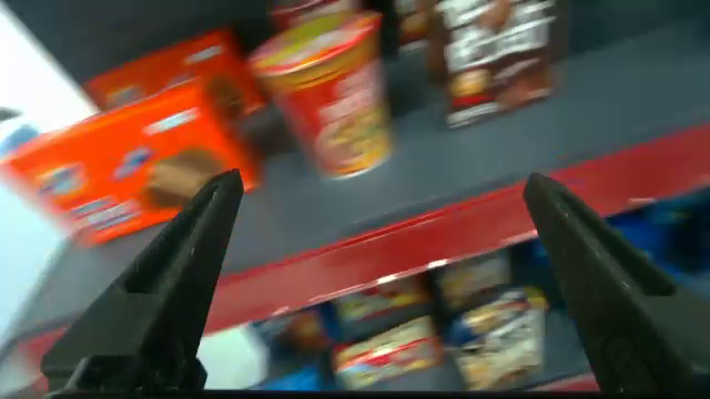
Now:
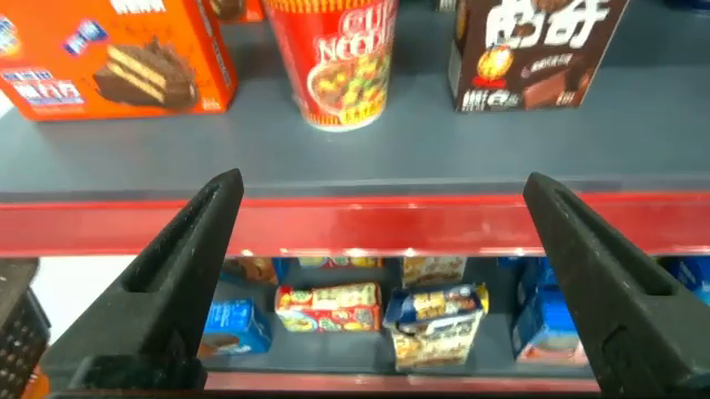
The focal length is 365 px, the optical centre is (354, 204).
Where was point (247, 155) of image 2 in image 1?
[285, 219]
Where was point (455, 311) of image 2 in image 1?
[512, 316]
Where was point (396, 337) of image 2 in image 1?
[460, 360]
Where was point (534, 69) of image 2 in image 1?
[503, 78]
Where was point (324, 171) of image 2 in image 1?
[353, 212]
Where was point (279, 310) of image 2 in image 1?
[338, 370]
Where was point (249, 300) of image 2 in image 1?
[310, 370]
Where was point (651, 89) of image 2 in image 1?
[608, 65]
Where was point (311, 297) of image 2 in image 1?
[367, 347]
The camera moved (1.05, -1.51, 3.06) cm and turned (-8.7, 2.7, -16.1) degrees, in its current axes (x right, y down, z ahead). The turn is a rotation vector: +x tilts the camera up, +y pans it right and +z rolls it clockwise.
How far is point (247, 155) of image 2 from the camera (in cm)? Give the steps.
Same point in image 1: (285, 219)
Lens distortion: small
Without the rotation = (285, 219) rotated by (8.7, -2.7, 16.1) degrees = (273, 141)
Shift in x = 273 - 247 = 26 px
Pixels from centre = 273 - 354 = -81 px
Depth = (focal length * move right - pixels from centre * move ahead) / shift = (365 * 1.05 - (-81) * 3.06) / 26 = (383.25 - (-247.86)) / 26 = 631.11 / 26 = 24.3 cm
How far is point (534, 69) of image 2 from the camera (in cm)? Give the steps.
Same point in image 1: (503, 78)
Lens distortion: small
Without the rotation = (503, 78) rotated by (8.7, -2.7, 16.1) degrees = (529, 63)
Shift in y = 63 - 69 = -6 px, too small to triangulate
Estimated depth ~ 23.5 cm
